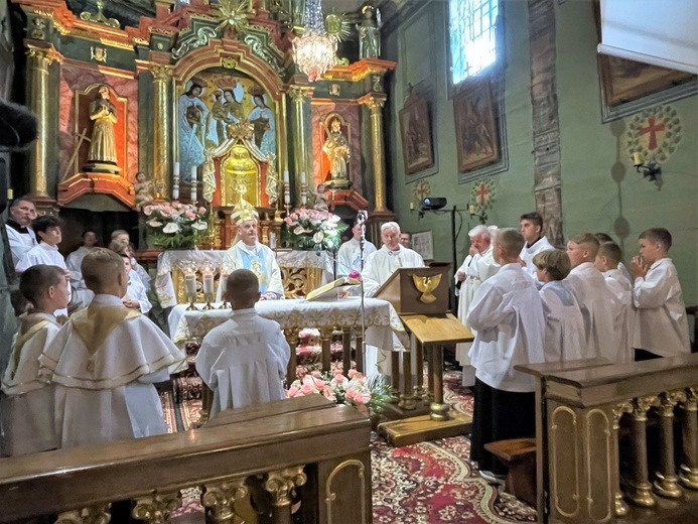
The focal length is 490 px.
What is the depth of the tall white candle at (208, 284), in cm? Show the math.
Edges: (208, 273), (208, 294)
True size ≈ 18.2 cm
Apparent size = 294 − 273 = 21 px
Depth = focal length × true size / apparent size = 490 × 18.2 / 21 = 424.7 cm
